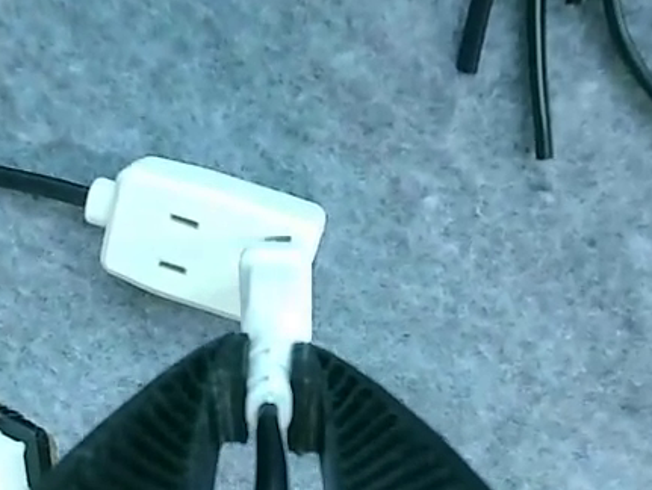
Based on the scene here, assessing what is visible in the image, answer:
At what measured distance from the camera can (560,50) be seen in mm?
158

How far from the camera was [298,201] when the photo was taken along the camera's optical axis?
0.162 metres

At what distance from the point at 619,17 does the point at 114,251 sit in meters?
0.127

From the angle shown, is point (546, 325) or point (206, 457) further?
point (546, 325)

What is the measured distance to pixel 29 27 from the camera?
161 mm

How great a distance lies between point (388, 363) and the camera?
18.5 cm

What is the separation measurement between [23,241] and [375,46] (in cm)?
10.4

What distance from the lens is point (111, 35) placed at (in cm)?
16.0

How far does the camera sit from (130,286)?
0.181 m

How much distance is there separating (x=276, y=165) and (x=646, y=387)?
11.5 cm

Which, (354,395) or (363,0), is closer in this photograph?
(354,395)

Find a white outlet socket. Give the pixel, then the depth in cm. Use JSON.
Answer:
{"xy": [197, 238], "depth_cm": 15.7}

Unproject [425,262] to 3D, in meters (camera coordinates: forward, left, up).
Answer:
(0.176, -0.026, -0.004)

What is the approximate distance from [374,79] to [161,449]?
100 mm

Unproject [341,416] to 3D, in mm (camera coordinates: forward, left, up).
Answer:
(107, -2, -27)

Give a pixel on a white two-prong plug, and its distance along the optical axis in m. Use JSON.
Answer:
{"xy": [274, 306], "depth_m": 0.132}

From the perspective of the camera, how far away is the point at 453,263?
17.5 cm

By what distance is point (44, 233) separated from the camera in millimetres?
177
